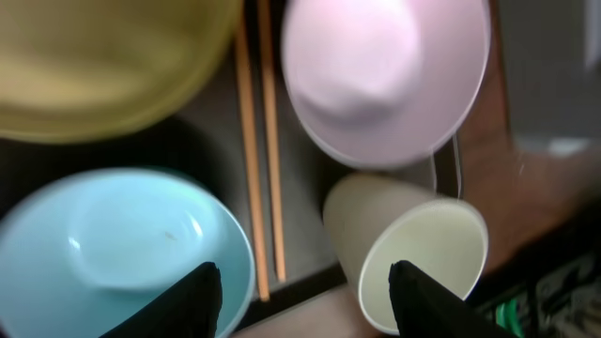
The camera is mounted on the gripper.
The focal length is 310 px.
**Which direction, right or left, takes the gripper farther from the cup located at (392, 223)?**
left

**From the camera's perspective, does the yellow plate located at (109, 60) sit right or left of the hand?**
left

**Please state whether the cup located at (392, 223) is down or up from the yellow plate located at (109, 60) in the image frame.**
down

